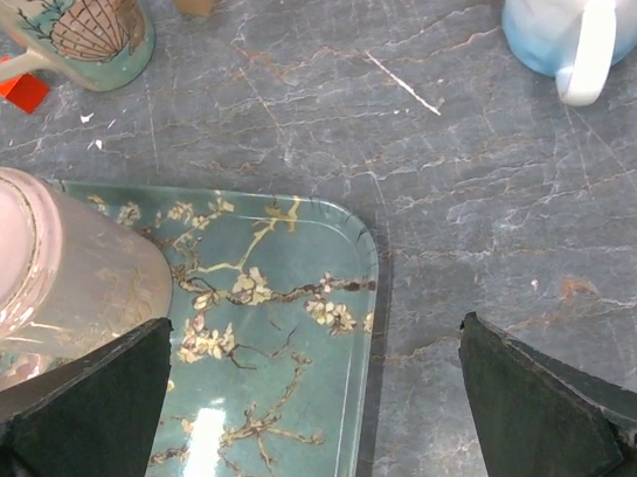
In the photo, the shell-patterned mug near x=61, y=30 is found to the left of the gripper.
Relative to the camera, the shell-patterned mug near x=61, y=30 sits at a depth of 30 centimeters.
